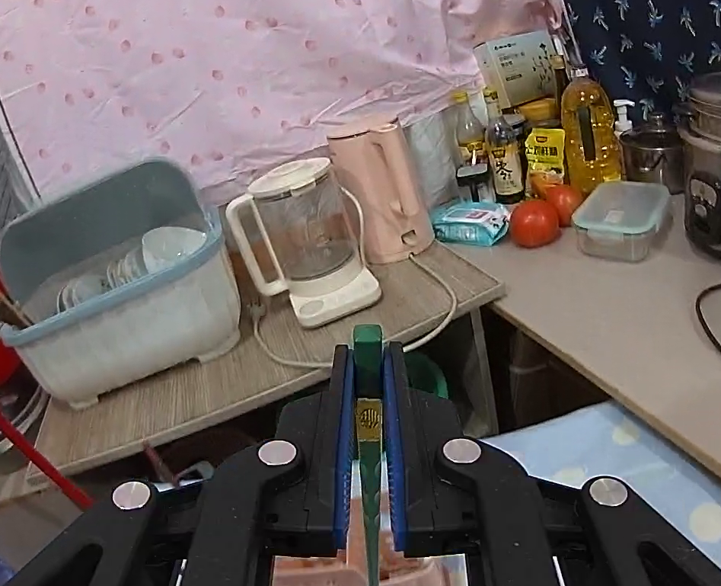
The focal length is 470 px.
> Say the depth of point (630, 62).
87.5 centimetres
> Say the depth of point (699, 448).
36.5 centimetres
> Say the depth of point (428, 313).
68.0 centimetres
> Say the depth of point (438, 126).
100.3 centimetres
